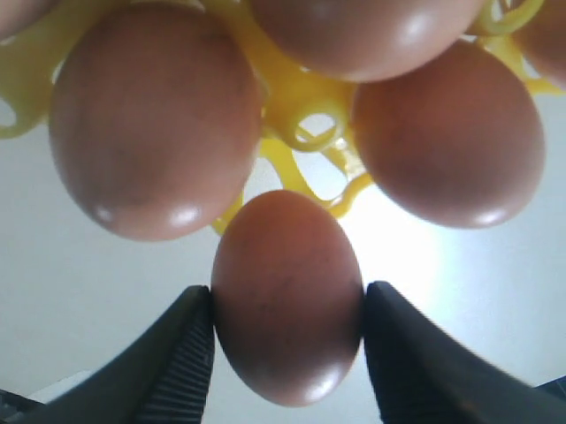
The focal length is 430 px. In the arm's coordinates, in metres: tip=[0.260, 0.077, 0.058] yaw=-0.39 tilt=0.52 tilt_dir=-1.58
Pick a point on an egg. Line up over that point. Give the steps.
Egg: at (288, 318)
Where the gripper would land: (287, 317)
Gap right in the image ≈ -0.002 m
Gap up in the image ≈ 0.019 m
Image right, in the arm's axes = (cos(yaw), sin(yaw)) = (cos(-0.39), sin(-0.39)) = (0.925, -0.380)
Image up, in the arm's axes = (-sin(yaw), cos(yaw)) = (0.380, 0.925)
Move = gap right * image right + gap up * image up = -0.002 * (0.925, -0.380) + 0.019 * (0.380, 0.925) = (0.005, 0.018) m
Target = tip + move = (0.260, 0.077) + (0.005, 0.018) = (0.265, 0.095) m
Distance to move = sqrt(0.005^2 + 0.018^2) = 0.019 m
Lined up to begin with (within 0.02 m)? 0.019 < 0.02, so yes
